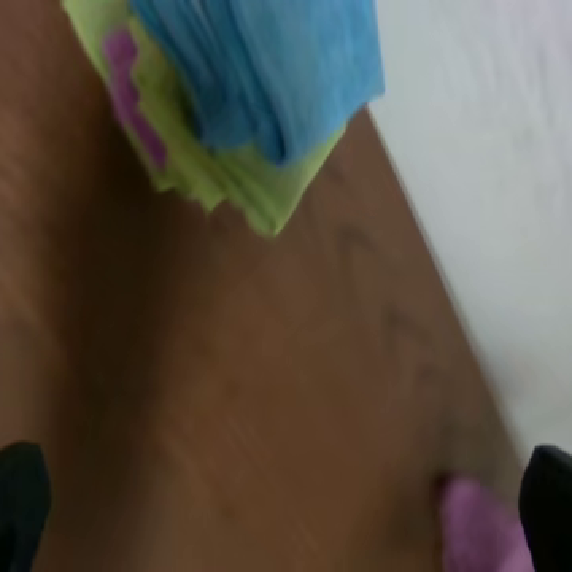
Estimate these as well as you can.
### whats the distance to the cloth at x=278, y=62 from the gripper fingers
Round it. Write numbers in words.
Twenty-three centimetres.

